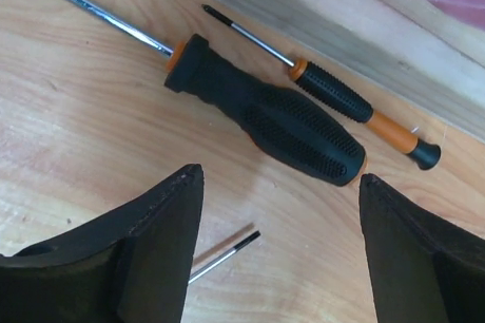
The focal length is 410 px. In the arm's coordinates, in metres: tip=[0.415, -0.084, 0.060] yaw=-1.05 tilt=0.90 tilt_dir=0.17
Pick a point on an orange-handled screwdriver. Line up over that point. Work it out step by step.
Orange-handled screwdriver: at (321, 83)
Spot straight below the gripper: (241, 163)
Error right in the image ~ 0.033 m
Error up in the image ~ 0.038 m
Image right, in the arm's axes = (cos(yaw), sin(yaw)) = (cos(-1.05), sin(-1.05)) = (0.498, -0.867)
Image up, in the arm's axes = (-sin(yaw), cos(yaw)) = (0.867, 0.498)
Move = error right * image right + error up * image up = 0.033 * (0.498, -0.867) + 0.038 * (0.867, 0.498) = (0.049, -0.010) m
Goal = tip + move = (0.415, -0.084) + (0.049, -0.010) = (0.464, -0.094) m
Length of the move = sqrt(0.049**2 + (-0.010)**2) = 0.050 m
Lined up before the move (within 0.02 m)? 0.050 >= 0.02, so no
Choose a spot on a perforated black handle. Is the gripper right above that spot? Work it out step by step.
Perforated black handle: at (288, 126)
Spot straight below the gripper: (241, 163)
Error right in the image ~ 0.010 m
Error up in the image ~ 0.018 m
Image right, in the arm's axes = (cos(yaw), sin(yaw)) = (cos(-1.05), sin(-1.05)) = (0.498, -0.867)
Image up, in the arm's axes = (-sin(yaw), cos(yaw)) = (0.867, 0.498)
Move = error right * image right + error up * image up = 0.010 * (0.498, -0.867) + 0.018 * (0.867, 0.498) = (0.021, 0.000) m
Goal = tip + move = (0.415, -0.084) + (0.021, 0.000) = (0.436, -0.084) m
Length of the move = sqrt(0.021**2 + 0.000**2) = 0.021 m
Lined up (within 0.02 m)? 0.021 >= 0.02, so no
